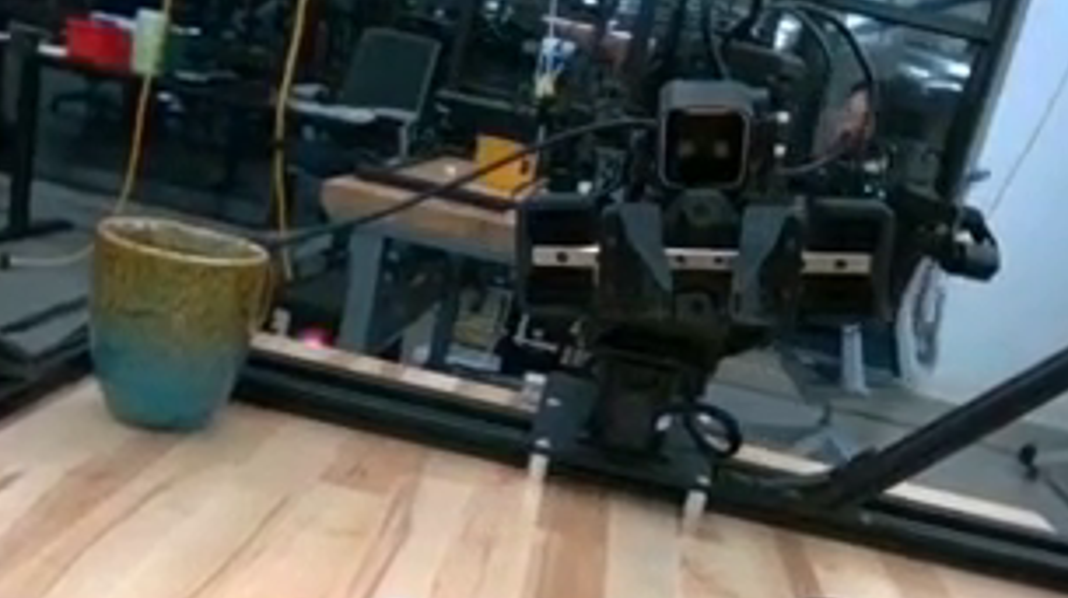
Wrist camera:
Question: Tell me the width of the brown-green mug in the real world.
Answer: Roughly 99 millimeters.

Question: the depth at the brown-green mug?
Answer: Roughly 662 millimeters.

